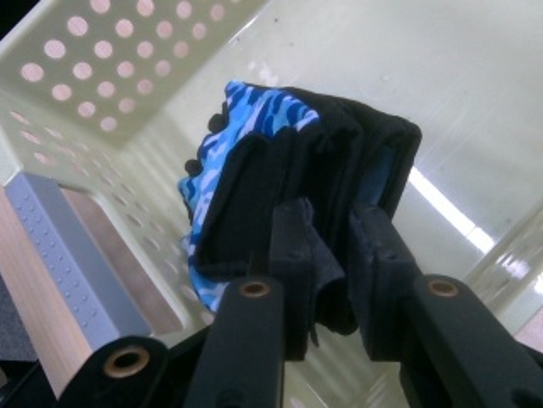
The spot at column 464, row 29 — depth? A rough figure will do. Tell me briefly.
=> 183 millimeters or so.
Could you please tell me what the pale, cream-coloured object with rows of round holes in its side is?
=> A plastic basket
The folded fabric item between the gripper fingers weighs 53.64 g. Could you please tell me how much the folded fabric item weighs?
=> The folded fabric item weighs 53.64 g.
Distance of the spot at column 538, row 29 from the lens? A rough figure will do. Tell me briefly.
=> Looks like 171 millimeters.
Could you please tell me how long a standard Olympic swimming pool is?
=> A standard Olympic swimming pool is 50 metres long.
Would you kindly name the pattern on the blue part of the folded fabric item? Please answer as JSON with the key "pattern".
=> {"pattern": "camouflage"}
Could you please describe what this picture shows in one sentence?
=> A black gripper is reaching for a folded black and blue camouflage fabric item inside a cream-coloured plastic basket.
I want to know how far the basket floor @ column 525, row 102 is from the spot at column 425, row 143. A rough figure will do. Answer in a sentence.
=> My estimate is 48 millimeters.
